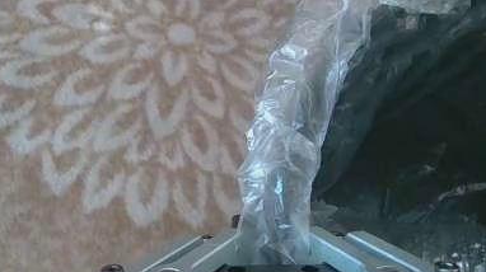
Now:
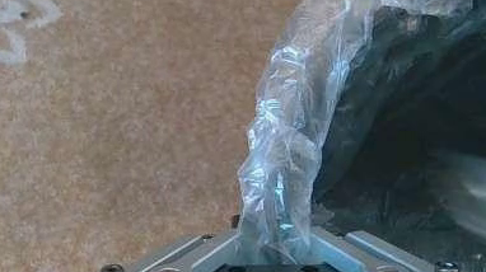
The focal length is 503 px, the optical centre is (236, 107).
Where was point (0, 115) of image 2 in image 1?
hidden
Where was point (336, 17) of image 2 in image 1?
moved
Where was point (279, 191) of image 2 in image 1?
moved
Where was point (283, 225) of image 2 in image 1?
moved
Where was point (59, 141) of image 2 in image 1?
hidden
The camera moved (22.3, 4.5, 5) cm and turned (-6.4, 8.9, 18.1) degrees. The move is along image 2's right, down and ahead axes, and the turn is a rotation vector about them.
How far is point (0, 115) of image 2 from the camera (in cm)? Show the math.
In image 1: hidden, so can't triangulate
Depth by eye ≈ 45.8 cm
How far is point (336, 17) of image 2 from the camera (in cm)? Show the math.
In image 1: it moved, so can't triangulate
Depth by eye ≈ 16.4 cm
